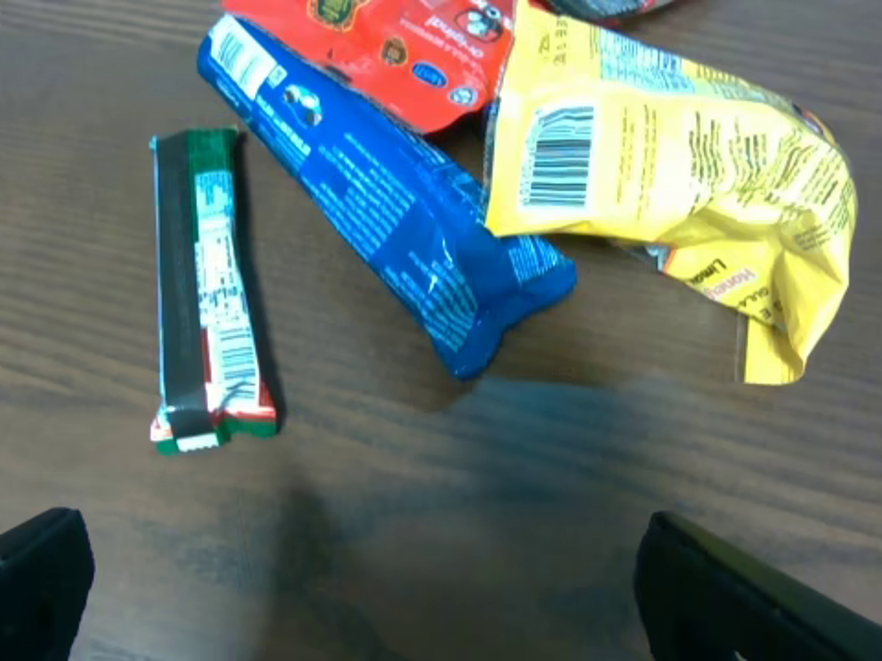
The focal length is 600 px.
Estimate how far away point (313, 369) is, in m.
0.20
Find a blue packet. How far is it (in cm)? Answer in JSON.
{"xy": [471, 278], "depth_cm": 18.5}
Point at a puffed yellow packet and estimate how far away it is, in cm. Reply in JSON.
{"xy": [655, 155], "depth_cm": 17.8}
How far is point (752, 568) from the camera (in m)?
0.07
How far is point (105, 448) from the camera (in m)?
0.19
